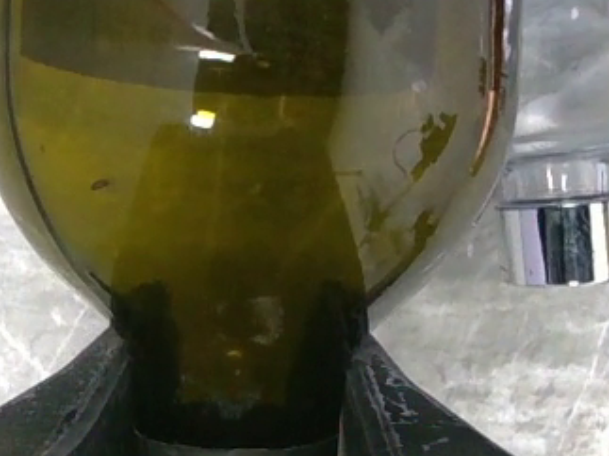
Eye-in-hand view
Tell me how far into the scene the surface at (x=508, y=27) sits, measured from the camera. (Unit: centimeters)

11.9 cm

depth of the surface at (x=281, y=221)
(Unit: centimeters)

10.1 cm

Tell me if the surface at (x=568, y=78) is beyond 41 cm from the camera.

no

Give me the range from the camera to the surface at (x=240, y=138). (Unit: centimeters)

9.7 cm

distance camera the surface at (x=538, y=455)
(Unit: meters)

0.300 m

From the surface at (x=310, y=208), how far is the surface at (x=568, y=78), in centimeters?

11.4 cm

